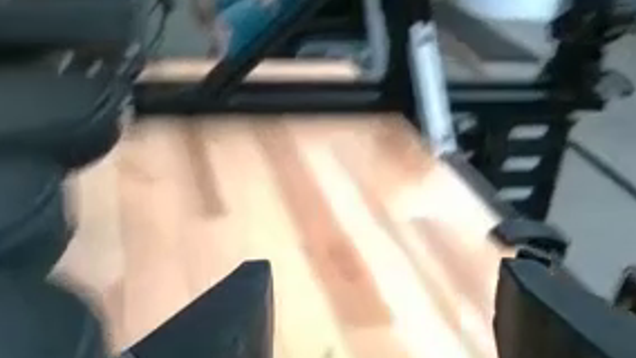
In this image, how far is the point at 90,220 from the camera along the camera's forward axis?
58.0 cm

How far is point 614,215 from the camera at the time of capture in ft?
8.980

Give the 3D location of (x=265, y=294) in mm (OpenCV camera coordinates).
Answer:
(-7, 15, 95)

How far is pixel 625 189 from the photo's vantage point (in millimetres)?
2968

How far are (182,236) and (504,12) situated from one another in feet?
15.945

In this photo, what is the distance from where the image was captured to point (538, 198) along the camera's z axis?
964 mm

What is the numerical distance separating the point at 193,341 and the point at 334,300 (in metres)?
0.441

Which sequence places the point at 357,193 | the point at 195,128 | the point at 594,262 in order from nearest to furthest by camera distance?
the point at 357,193, the point at 195,128, the point at 594,262

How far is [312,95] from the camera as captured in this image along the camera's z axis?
2.736 ft

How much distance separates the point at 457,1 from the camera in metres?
5.289

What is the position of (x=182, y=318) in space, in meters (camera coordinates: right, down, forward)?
(-0.016, 0.016, 0.084)

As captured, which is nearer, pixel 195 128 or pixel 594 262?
pixel 195 128

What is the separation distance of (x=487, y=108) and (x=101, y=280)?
542 mm

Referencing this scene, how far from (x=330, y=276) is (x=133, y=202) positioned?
0.188m

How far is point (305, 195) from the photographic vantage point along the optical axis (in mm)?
649

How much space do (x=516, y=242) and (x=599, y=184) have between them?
2593 millimetres

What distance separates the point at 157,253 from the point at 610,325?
0.491m

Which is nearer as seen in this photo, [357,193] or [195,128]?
[357,193]

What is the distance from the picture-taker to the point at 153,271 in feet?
1.719

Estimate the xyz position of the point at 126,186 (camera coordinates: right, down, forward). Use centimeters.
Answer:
(-16.7, 0.7, 63.5)

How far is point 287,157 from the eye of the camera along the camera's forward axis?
0.720 m

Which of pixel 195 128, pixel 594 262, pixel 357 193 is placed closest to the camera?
pixel 357 193
